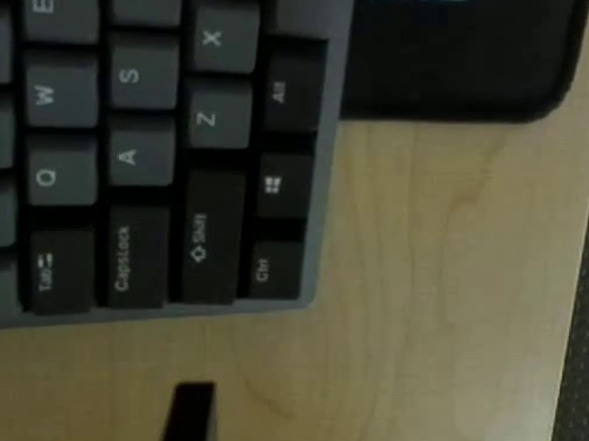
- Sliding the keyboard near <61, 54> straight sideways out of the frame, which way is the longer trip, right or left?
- Right
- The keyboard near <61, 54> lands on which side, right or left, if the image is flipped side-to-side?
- Right
